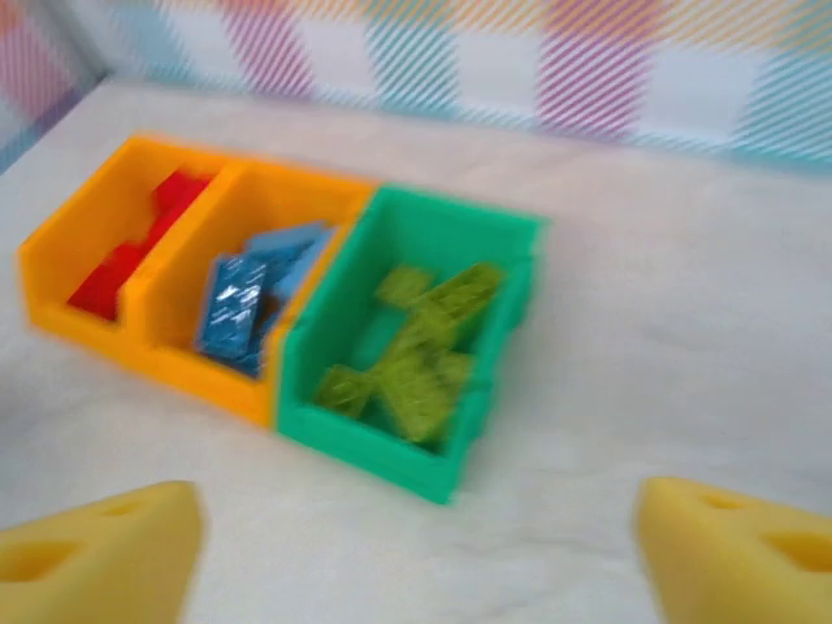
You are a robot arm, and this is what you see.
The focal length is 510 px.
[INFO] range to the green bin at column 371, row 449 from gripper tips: 0.213 meters.
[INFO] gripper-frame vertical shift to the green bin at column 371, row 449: Down by 0.131 meters.
